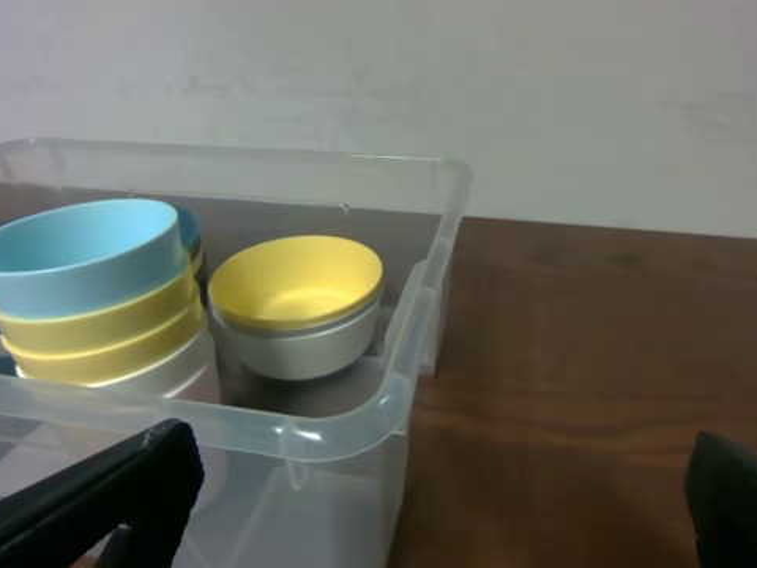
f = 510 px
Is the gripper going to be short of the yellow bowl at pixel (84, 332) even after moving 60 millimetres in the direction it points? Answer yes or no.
Yes
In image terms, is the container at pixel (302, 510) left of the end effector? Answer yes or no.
Yes
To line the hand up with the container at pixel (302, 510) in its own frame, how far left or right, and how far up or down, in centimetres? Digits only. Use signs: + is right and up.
-5.2, -9.1
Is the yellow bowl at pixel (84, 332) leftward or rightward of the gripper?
left
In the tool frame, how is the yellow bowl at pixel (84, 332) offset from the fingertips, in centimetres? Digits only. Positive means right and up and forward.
-13.6, -2.8, 9.7
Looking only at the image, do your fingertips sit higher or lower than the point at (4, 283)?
Lower
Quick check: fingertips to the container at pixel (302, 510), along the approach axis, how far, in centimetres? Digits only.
7.0
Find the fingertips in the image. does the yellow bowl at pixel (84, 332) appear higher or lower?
Higher
